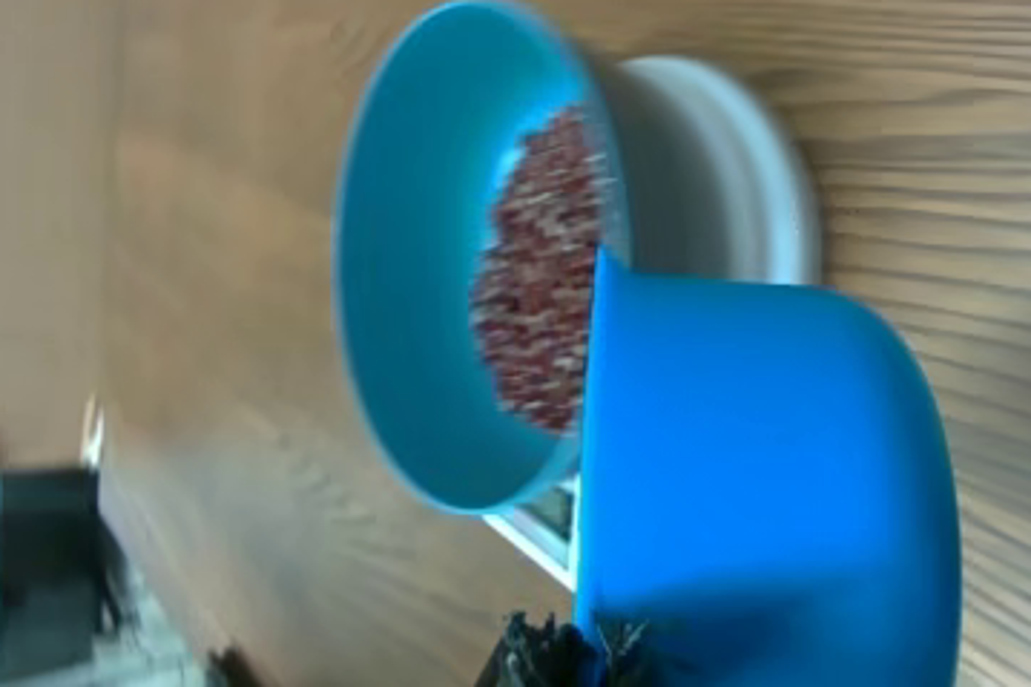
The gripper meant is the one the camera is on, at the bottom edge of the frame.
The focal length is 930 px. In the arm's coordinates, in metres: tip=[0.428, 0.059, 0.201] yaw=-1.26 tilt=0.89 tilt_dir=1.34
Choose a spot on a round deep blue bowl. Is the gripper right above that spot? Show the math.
Round deep blue bowl: pixel (481, 70)
Where the gripper would land: (713, 638)
Offset right in the picture ~ -0.212 m
Offset up in the picture ~ 0.128 m
Picture right, in the arm's axes = (cos(yaw), sin(yaw)) = (cos(-1.26), sin(-1.26)) = (0.306, -0.952)
Picture up, in the arm's axes = (-sin(yaw), cos(yaw)) = (0.952, 0.306)
Move = offset right * picture right + offset up * picture up = -0.212 * (0.306, -0.952) + 0.128 * (0.952, 0.306) = (0.057, 0.241) m
Target = tip + move = (0.428, 0.059) + (0.057, 0.241) = (0.485, 0.300) m
Length of the move = sqrt(0.057**2 + 0.241**2) = 0.248 m
Lined up (within 0.02 m)? 0.248 >= 0.02, so no
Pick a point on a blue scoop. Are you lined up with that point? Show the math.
Blue scoop: pixel (768, 495)
Where the gripper would land: (713, 638)
Offset right in the picture ~ 0.001 m
Offset up in the picture ~ 0.016 m
Picture right, in the arm's axes = (cos(yaw), sin(yaw)) = (cos(-1.26), sin(-1.26)) = (0.306, -0.952)
Picture up, in the arm's axes = (-sin(yaw), cos(yaw)) = (0.952, 0.306)
Move = offset right * picture right + offset up * picture up = 0.001 * (0.306, -0.952) + 0.016 * (0.952, 0.306) = (0.016, 0.004) m
Target = tip + move = (0.428, 0.059) + (0.016, 0.004) = (0.444, 0.063) m
Length of the move = sqrt(0.016**2 + 0.004**2) = 0.016 m
Lined up (within 0.02 m)? 0.016 < 0.02, so yes
